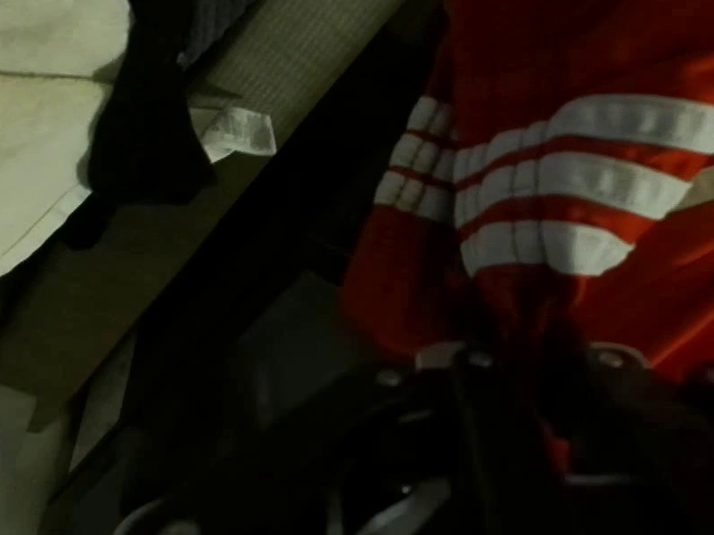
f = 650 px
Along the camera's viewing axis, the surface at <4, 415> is 815 millimeters out.
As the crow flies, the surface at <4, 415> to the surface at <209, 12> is 560 millimeters.
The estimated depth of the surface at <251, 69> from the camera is 591 millimeters.
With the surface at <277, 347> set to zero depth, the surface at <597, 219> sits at -487 millimeters.
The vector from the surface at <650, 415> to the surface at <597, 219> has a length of 57 millimeters.
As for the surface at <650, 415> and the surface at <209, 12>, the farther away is the surface at <209, 12>.
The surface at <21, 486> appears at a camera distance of 860 millimeters.
